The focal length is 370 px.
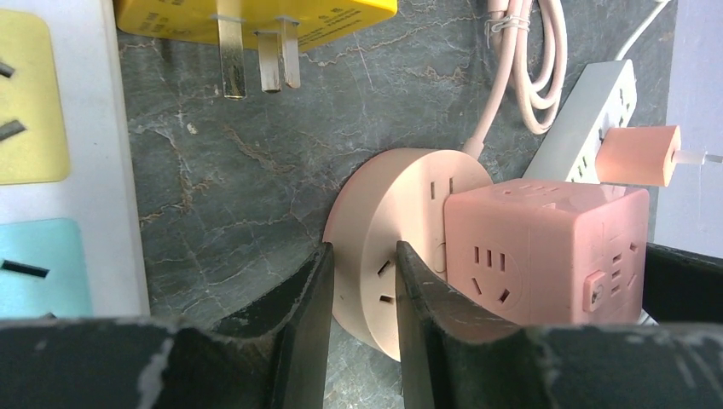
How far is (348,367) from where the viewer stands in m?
0.180

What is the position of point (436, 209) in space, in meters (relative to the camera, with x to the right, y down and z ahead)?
(0.030, 0.002, 0.162)

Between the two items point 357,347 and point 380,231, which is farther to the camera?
point 357,347

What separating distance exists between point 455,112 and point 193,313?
164 millimetres

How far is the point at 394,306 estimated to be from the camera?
0.152 m

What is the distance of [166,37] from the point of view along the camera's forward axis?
0.368ft

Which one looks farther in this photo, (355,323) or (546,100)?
(546,100)

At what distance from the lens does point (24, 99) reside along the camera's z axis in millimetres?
74

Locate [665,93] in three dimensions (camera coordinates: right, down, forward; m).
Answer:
(0.394, -0.149, 0.483)

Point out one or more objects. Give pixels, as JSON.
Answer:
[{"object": "yellow adapter", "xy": [256, 13]}]

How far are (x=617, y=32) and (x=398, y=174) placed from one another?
0.344 m

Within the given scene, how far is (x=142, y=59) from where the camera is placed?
0.111 m

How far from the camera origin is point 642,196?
14.0cm

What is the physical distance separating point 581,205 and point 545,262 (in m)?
0.023

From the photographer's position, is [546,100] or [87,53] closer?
[87,53]

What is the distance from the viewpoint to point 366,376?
0.189 m

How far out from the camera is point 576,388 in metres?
0.030

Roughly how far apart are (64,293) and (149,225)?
0.038m
